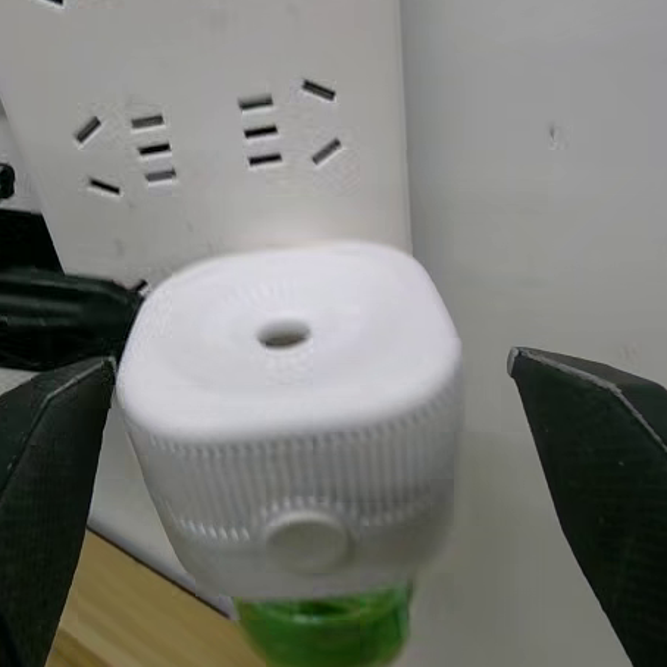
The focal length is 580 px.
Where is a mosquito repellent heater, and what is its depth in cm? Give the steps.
Pixel: (287, 403)
Edges: (137, 453), (454, 453)
Size in pixels = 454 - 137 = 317 px
Physical size ≈ 4.8 cm
Depth = focal length · physical size / size in pixels = 580 · 4.8 / 317 = 8.8 cm
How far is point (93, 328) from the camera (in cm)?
13.4
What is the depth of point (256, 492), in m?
0.082
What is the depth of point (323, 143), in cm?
12.3
